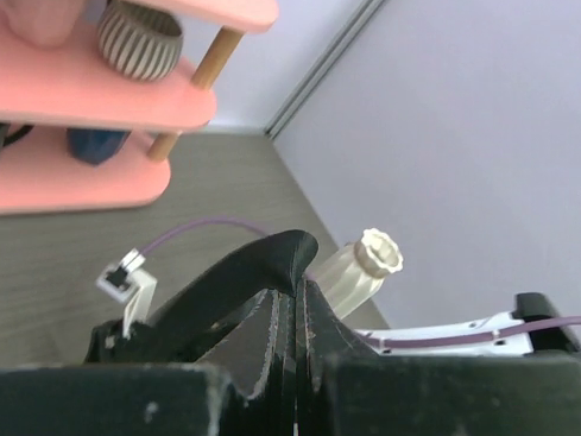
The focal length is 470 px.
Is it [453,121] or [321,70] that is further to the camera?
[321,70]

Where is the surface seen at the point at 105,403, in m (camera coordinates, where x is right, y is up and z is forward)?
(-0.013, -0.013, 0.032)

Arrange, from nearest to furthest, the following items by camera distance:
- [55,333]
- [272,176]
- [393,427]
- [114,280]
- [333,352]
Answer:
[393,427] < [333,352] < [114,280] < [55,333] < [272,176]

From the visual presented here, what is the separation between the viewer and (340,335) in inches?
3.62

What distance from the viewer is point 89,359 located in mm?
436

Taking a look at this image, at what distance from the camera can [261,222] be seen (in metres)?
0.90

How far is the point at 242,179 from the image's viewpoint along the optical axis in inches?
37.19

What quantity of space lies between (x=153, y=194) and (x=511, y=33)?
647 millimetres

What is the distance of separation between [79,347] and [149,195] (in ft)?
0.86

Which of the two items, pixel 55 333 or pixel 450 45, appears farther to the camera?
pixel 450 45

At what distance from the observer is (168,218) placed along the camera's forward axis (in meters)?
0.77

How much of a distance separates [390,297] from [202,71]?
1.930 ft

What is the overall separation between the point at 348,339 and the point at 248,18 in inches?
19.86

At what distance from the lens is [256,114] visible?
3.514 ft

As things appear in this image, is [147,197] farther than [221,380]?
Yes

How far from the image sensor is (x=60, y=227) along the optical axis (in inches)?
25.23

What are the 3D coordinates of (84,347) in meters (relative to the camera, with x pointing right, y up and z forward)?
(-0.247, -0.156, 0.561)

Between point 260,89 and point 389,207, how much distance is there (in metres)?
0.37

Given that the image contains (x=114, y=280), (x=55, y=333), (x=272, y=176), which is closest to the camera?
(x=114, y=280)

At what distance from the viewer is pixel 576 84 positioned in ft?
2.35

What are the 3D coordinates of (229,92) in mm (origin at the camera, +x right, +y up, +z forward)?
(-122, 255, 954)

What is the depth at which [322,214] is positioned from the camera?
107.2cm

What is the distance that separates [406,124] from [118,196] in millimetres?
553
